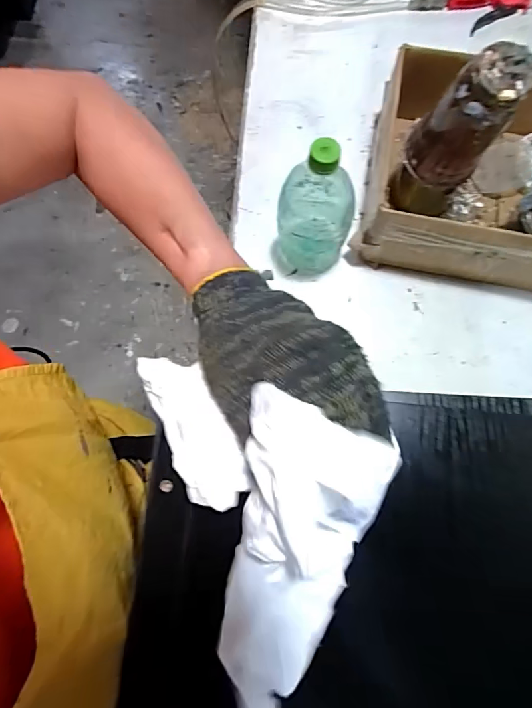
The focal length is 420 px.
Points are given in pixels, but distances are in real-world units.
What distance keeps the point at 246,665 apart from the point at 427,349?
0.401 metres

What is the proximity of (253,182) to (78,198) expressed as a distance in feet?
3.971

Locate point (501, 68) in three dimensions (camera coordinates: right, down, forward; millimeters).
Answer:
(207, -251, 330)

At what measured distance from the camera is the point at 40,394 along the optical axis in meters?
0.282

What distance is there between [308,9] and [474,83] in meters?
0.485

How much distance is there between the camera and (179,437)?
28.5 cm

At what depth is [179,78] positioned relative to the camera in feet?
5.514

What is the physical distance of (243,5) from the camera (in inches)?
26.57

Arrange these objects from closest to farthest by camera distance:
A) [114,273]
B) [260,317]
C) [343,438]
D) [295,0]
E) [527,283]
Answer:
1. [343,438]
2. [260,317]
3. [527,283]
4. [295,0]
5. [114,273]

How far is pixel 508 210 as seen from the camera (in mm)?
559

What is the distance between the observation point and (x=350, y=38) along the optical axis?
0.642 metres

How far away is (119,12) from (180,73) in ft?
2.182

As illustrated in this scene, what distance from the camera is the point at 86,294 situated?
4.849 feet

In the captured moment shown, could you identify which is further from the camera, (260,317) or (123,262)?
(123,262)

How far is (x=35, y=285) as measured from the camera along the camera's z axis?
1.507 metres

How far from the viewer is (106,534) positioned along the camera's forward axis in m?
0.281

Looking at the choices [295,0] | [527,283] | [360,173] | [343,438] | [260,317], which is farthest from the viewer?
[295,0]

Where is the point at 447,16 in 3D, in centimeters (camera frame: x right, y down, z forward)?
(31.5, -58.3, 64.4)

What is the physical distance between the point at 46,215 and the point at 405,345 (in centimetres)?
151.8

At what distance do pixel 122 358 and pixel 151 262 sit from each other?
0.355 meters

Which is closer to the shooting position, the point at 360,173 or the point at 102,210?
the point at 360,173

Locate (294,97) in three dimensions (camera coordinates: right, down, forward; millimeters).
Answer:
(46, -410, 618)
